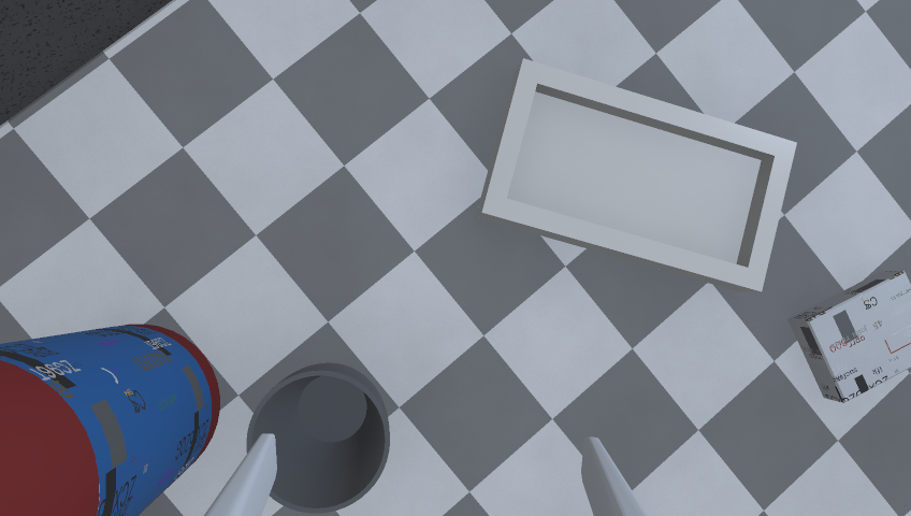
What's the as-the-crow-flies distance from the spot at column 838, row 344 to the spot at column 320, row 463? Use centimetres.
23.6 cm
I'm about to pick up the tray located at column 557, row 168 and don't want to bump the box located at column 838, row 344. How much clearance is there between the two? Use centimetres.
2.7 cm
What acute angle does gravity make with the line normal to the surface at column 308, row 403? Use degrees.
0 degrees
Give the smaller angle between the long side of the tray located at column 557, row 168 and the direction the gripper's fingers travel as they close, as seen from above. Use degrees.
14 degrees
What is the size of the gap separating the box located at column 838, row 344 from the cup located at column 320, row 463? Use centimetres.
19.5 cm
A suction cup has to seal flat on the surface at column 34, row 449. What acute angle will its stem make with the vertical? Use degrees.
64 degrees
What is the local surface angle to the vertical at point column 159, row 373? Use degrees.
0 degrees
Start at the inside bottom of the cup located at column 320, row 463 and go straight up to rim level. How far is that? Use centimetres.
6.4 cm
